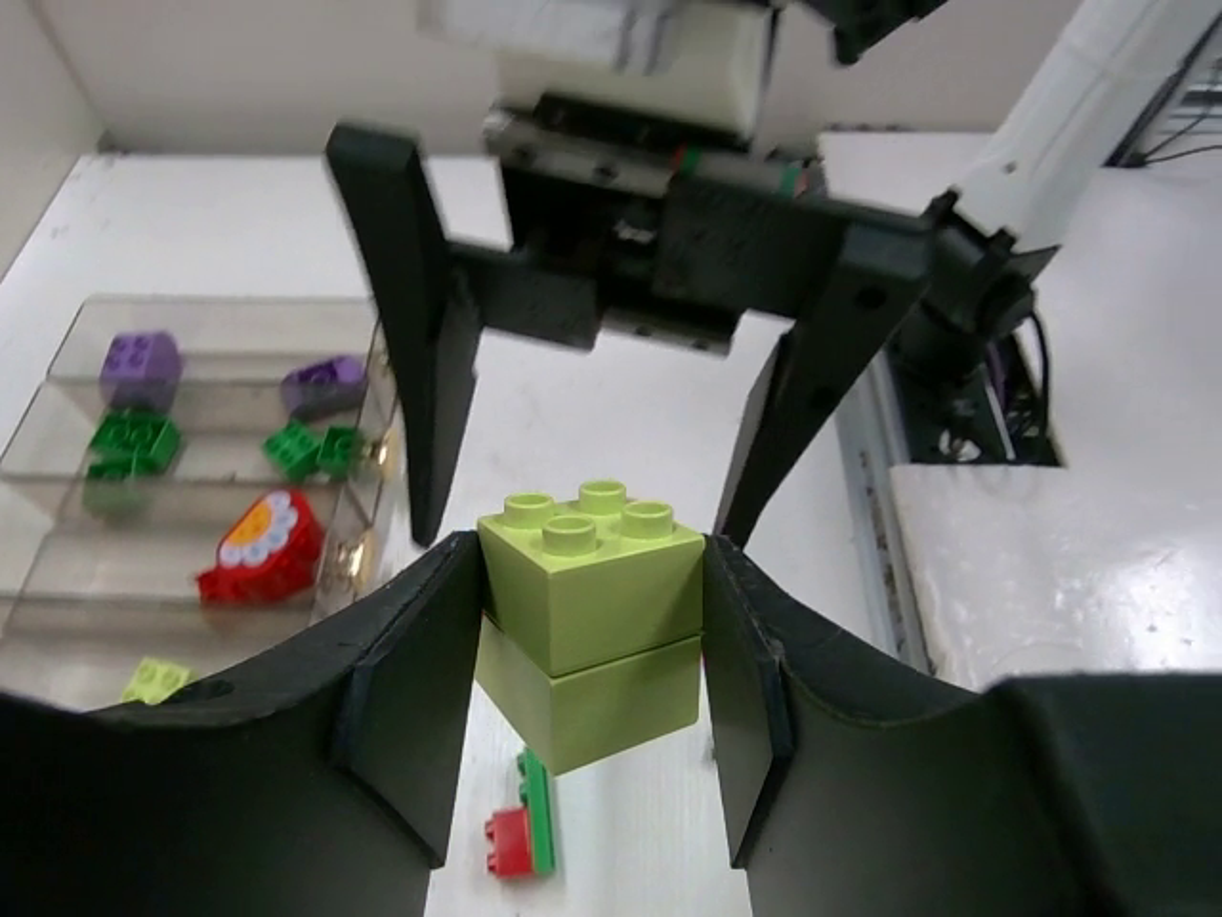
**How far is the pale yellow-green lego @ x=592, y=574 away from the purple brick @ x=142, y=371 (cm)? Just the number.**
54.1

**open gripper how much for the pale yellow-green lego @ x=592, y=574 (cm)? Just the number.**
4.0

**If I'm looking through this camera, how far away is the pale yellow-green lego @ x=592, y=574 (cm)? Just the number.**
12.2

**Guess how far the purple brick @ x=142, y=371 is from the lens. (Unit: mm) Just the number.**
535

